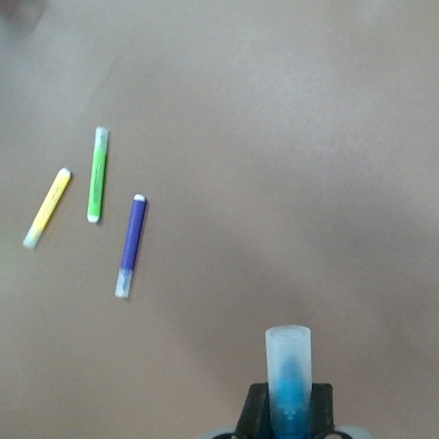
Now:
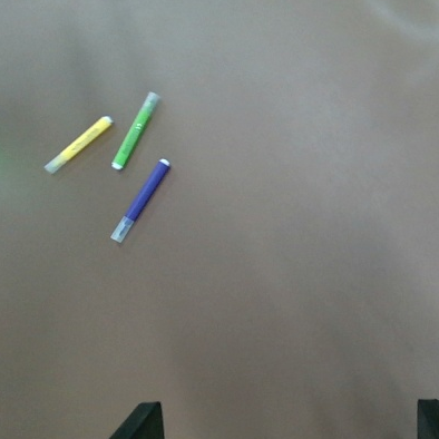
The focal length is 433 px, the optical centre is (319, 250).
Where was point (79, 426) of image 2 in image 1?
out of view
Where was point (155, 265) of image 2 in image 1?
[170, 309]
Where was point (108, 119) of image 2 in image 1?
[66, 172]
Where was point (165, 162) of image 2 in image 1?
[140, 197]
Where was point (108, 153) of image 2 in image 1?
[79, 207]
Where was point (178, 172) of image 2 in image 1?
[157, 203]
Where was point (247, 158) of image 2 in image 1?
[223, 164]
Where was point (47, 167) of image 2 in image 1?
[25, 243]
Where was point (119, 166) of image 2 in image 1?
[96, 217]
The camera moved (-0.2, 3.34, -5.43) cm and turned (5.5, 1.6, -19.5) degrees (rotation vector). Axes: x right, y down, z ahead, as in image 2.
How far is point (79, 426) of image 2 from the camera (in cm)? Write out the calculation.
Match in image 1: out of view, so can't triangulate
Depth by eye ≈ 51.9 cm
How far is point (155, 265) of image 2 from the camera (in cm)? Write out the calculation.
Match in image 1: (170, 309)
Lens distortion: small
With the camera's turn undone = (170, 309) rotated by (-5.5, -1.6, 19.5) degrees = (136, 295)
Shift in y = 295 − 265 = 30 px
Pixels from centre = 295 − 250 = 45 px
Depth = (focal length × move down − pixels from centre × move ahead) ÷ shift = (433 × 3.34 − 45 × (-5.43)) ÷ 30 = (1446.22 − (-244.35)) ÷ 30 = 1690.57 ÷ 30 = 56.4 cm
